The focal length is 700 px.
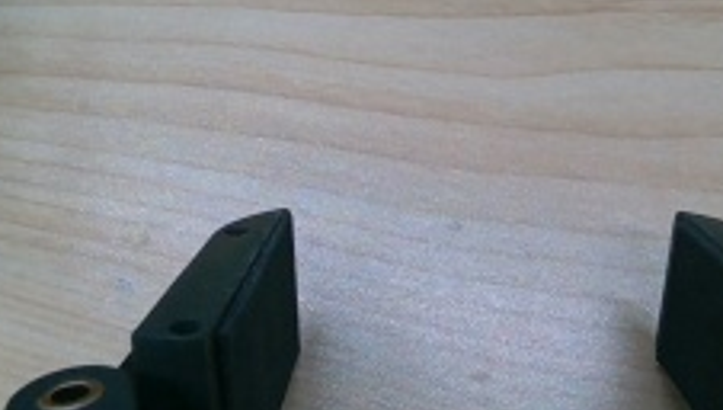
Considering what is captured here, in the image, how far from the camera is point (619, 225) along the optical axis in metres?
0.113

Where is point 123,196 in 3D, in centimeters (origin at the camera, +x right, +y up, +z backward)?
(-4.1, 0.1, -12.4)

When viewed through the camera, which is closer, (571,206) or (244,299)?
(244,299)

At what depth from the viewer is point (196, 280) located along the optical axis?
7.6 centimetres

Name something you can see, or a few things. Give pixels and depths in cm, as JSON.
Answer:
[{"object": "wooden table", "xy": [548, 49], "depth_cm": 13.6}]

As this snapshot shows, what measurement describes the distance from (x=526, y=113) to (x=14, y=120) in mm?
95

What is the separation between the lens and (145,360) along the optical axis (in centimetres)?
6.5

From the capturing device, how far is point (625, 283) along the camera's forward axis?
10.8 centimetres

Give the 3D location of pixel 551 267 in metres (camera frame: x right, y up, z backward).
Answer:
(0.031, -0.010, -0.110)

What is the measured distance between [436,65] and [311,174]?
0.111 feet

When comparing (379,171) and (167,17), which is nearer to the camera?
(379,171)

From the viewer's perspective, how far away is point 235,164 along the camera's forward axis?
12.6cm

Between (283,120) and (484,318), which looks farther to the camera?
(283,120)

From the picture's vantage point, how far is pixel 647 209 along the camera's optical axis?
115mm

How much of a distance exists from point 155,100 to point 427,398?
0.076 meters

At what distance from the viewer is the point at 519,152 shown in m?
0.123

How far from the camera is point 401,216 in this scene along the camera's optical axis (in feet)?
0.386

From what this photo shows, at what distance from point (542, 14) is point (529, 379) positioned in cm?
7.7
